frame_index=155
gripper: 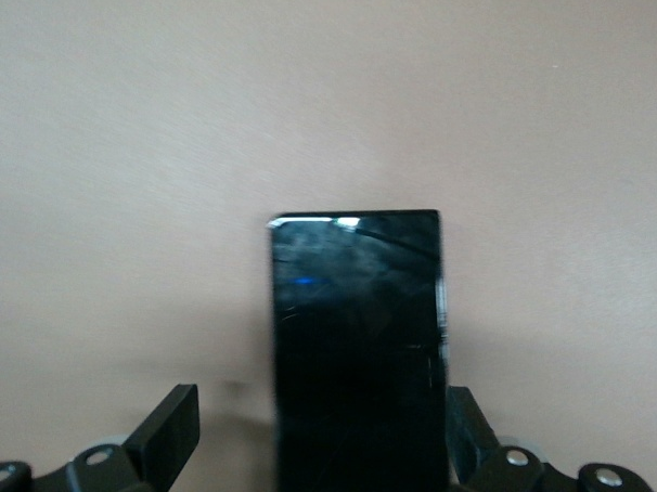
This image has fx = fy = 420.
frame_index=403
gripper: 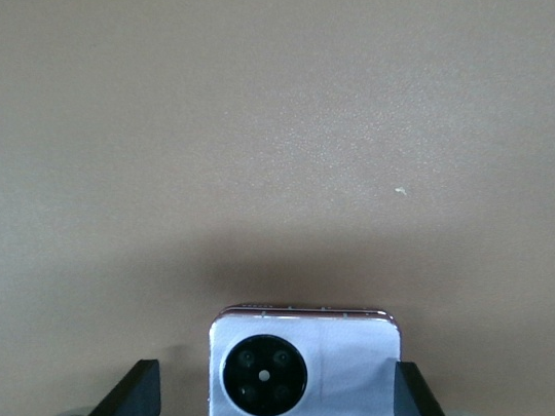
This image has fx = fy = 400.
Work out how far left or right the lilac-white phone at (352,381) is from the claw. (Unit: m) 0.029 m to the right, roughly.
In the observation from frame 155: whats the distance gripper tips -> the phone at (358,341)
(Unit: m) Estimated at 0.026 m.
